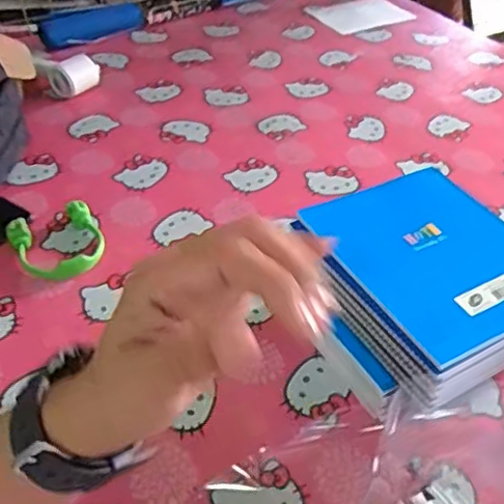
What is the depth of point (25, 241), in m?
0.796
